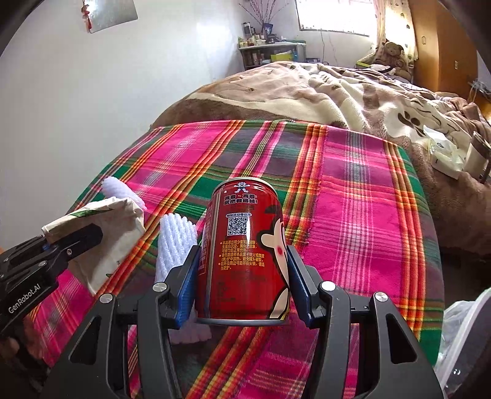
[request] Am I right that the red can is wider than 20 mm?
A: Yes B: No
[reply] A: Yes
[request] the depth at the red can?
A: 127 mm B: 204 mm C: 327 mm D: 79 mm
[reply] D: 79 mm
